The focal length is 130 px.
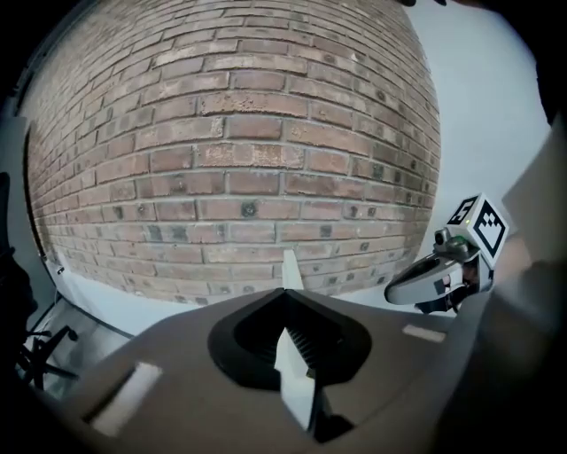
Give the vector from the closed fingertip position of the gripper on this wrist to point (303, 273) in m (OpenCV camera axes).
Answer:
(0.054, 0.091, 0.281)

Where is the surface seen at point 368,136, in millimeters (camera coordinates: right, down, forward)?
(230, -241, 282)

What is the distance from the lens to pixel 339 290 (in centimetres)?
45.6

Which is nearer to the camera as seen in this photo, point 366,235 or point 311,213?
point 311,213

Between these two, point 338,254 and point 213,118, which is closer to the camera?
point 213,118

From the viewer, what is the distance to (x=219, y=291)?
1.190ft

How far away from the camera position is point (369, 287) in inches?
19.64

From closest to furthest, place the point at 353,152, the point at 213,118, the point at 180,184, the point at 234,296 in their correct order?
the point at 213,118 < the point at 180,184 < the point at 353,152 < the point at 234,296

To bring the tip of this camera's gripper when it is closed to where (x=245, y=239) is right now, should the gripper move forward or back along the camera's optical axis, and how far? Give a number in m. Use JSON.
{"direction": "forward", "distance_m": 0.212}

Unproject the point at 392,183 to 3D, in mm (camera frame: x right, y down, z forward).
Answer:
(342, -132, 342)

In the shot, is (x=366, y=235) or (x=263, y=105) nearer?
(x=263, y=105)

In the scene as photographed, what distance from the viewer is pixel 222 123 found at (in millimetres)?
226

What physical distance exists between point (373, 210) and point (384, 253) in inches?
8.21

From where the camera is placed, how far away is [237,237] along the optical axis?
1.036 ft

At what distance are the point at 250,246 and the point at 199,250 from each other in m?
0.13

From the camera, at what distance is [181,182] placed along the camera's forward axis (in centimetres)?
24.9

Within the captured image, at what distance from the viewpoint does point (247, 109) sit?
0.734 ft

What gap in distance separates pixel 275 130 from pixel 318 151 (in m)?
0.11

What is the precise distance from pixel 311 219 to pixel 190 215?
0.30 metres

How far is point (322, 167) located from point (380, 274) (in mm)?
511

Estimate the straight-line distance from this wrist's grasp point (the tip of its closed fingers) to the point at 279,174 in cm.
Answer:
24.2

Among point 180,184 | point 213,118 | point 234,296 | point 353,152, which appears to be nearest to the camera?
point 213,118

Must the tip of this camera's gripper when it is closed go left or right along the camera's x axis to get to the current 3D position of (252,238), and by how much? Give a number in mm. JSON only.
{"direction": "left", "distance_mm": 85}

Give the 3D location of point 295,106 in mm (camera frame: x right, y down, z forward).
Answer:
(27, -263, 236)

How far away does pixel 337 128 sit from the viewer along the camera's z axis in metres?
0.27

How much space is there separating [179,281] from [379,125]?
0.74m

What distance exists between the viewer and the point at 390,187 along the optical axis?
0.34 m
